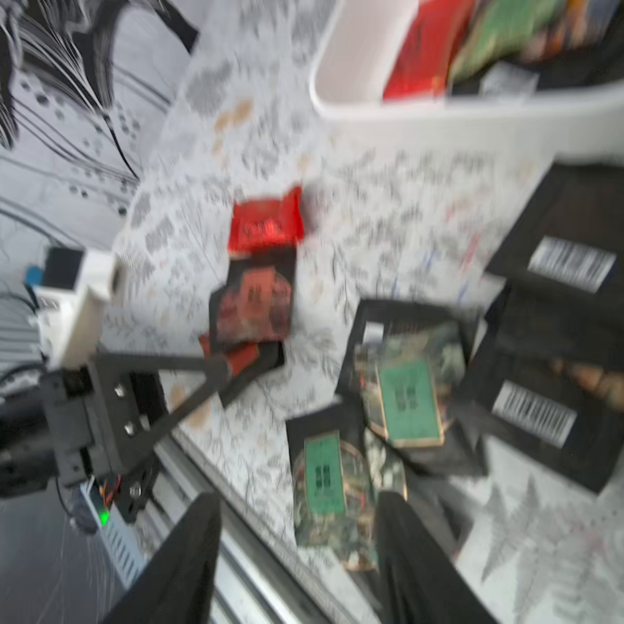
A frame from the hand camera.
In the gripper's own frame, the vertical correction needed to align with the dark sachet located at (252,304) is 2.3in down.
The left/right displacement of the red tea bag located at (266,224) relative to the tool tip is 1.3in left.
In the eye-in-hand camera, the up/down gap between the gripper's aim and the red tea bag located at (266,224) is 0.3in up.
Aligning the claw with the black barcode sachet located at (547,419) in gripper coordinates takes 5.3in right and 1.8in down.
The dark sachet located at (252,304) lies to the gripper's left.
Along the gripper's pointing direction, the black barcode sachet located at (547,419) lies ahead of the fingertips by 3.3in.
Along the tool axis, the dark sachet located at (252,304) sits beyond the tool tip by 9.6in.
